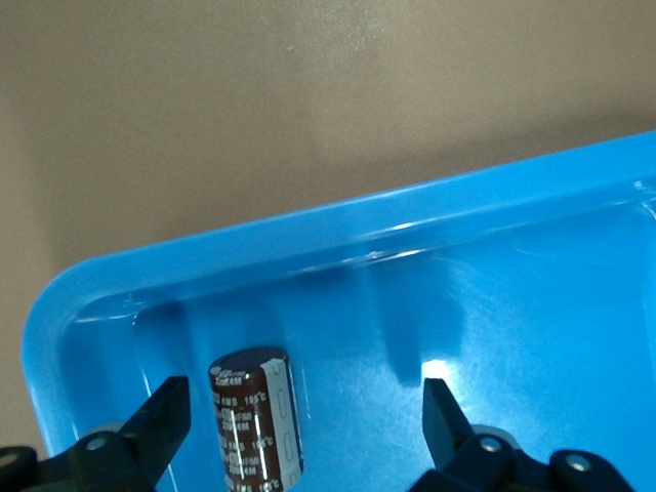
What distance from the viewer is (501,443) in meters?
0.103

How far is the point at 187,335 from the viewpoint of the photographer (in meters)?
0.163

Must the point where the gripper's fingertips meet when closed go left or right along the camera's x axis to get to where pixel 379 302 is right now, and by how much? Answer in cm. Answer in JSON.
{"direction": "right", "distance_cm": 3.0}

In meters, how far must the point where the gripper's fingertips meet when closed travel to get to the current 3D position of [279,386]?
0.029

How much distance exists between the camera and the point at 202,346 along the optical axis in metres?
0.163

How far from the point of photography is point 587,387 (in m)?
0.160

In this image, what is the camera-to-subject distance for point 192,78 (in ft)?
0.510

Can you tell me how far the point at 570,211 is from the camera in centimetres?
15.1

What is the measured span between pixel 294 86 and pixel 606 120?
0.397ft

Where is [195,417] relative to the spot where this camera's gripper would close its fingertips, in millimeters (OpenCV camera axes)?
(-47, 8, 2)

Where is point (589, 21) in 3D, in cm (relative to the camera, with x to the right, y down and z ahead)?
(9.7, -8.6, 14.8)

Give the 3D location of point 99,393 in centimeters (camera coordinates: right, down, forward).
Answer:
(-8.7, 5.4, 14.8)

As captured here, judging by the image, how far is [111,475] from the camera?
0.087 metres

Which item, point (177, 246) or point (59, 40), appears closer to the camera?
point (177, 246)

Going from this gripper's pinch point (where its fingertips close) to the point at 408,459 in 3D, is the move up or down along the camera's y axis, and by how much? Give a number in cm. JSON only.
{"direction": "down", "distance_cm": 2.6}

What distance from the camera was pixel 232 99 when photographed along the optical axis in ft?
0.511

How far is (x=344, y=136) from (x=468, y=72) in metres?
0.053

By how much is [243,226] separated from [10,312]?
0.120 m

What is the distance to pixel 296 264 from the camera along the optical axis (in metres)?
0.147

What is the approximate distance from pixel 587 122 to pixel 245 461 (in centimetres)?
17.9

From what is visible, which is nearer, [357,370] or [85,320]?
[85,320]

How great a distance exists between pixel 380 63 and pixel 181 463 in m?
0.184

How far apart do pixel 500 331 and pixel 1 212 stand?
0.211 m

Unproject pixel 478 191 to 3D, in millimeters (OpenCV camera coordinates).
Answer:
(46, -19, 125)
